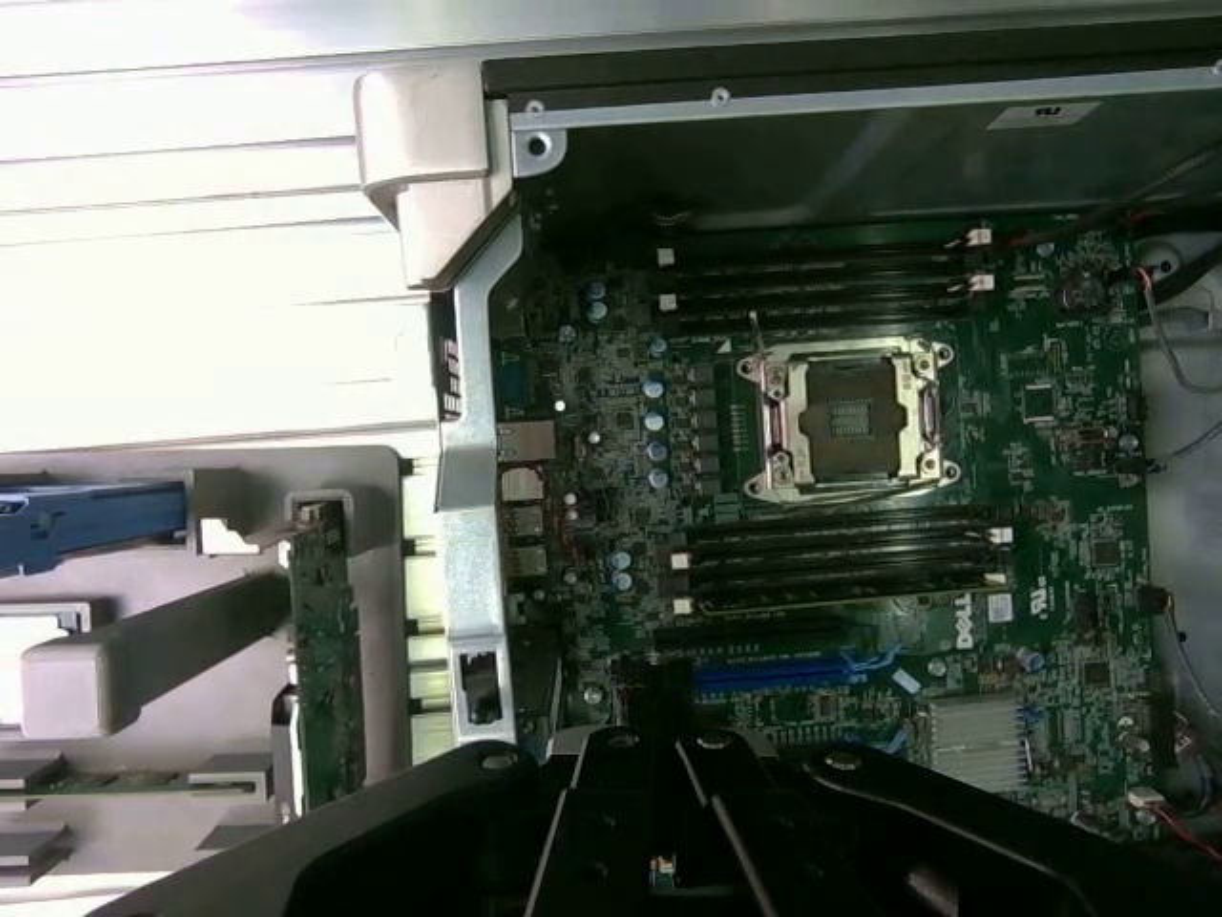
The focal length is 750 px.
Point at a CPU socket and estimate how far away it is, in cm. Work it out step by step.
Position in the image: (850, 415)
Edges: (762, 426), (939, 415)
Span in pixels = √((939 - 762)² + (426 - 415)²) = 177 px
True span ≈ 8.3 cm
Distance = focal length · true span / span in pixels = 750 · 8.3 / 177 = 35.2 cm
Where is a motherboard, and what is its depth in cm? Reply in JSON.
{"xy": [825, 469], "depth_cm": 35.0}
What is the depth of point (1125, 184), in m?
0.319
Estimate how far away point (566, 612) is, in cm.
35.3
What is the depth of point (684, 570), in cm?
33.8
